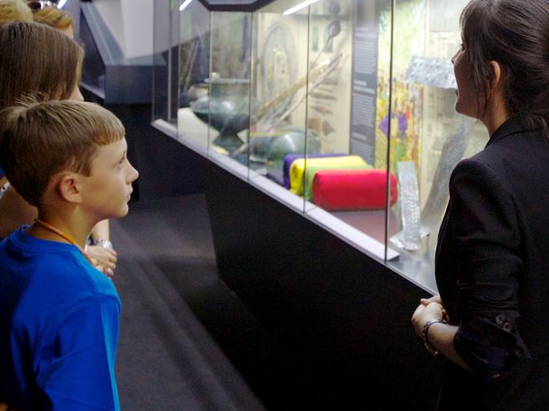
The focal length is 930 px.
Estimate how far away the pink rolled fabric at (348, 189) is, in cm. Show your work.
Edge pixels: (310, 189), (397, 189)
Real span: about 31.6 cm
Apparent span = 397 - 310 = 87 px
Depth = focal length * real span / apparent span = 930 * 31.6 / 87 = 337.8 cm
